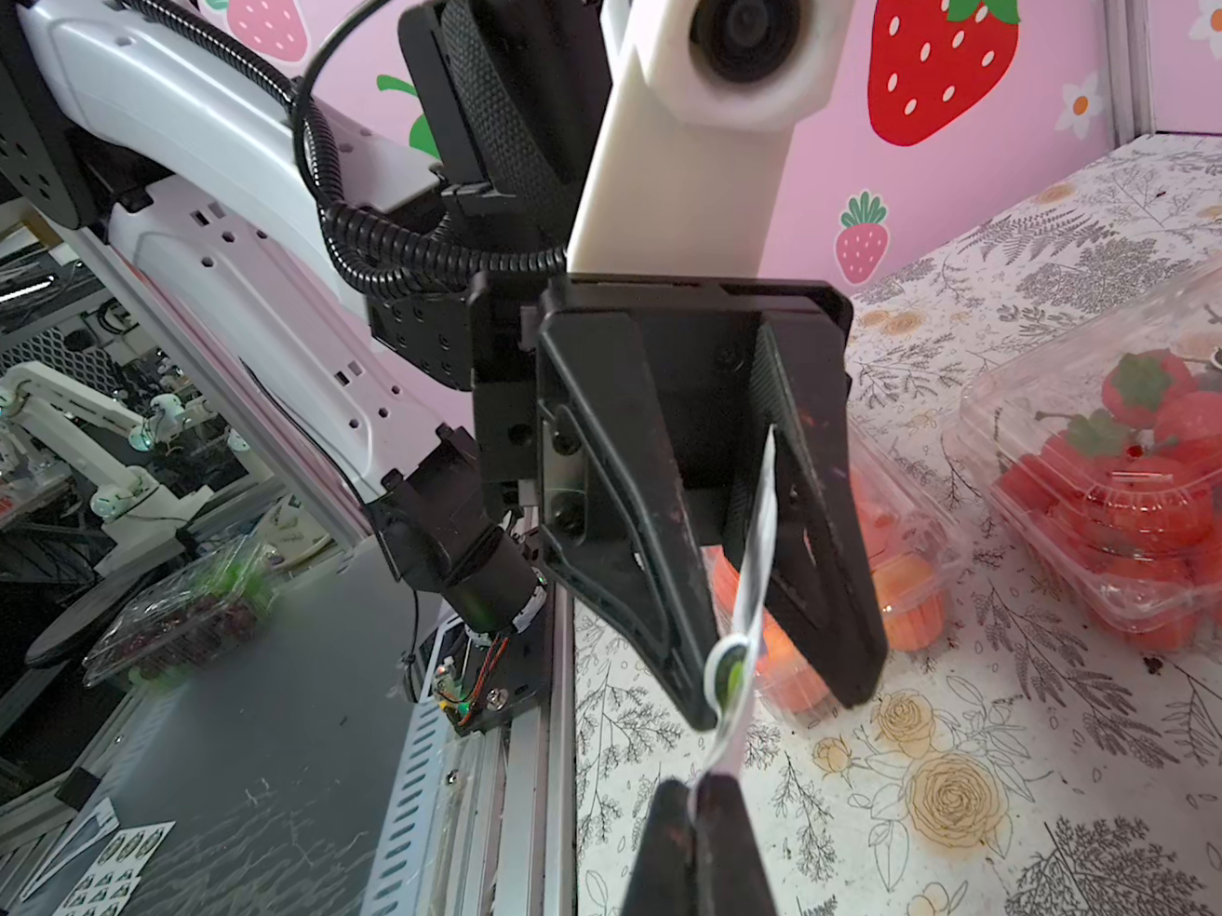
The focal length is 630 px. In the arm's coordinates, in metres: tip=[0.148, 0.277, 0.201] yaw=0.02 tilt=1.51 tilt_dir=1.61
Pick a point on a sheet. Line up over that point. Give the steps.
Sheet: pixel (755, 552)
Going straight down, the gripper lands: below the image
Gap right in the image ≈ 0.016 m
Gap up in the image ≈ 0.049 m
Image right, in the arm's axes = (cos(yaw), sin(yaw)) = (cos(0.02), sin(0.02)) = (1.000, 0.020)
Image up, in the arm's axes = (-sin(yaw), cos(yaw)) = (-0.020, 1.000)
Move = gap right × image right + gap up × image up = 0.016 × (1.000, 0.020) + 0.049 × (-0.020, 1.000) = (0.015, 0.049) m
Target = tip + move = (0.148, 0.277) + (0.015, 0.049) = (0.163, 0.326) m
Length of the move = √(0.015² + 0.049²) = 0.051 m
Lined up already (within 0.02 m)? 0.051 ≥ 0.02, so no
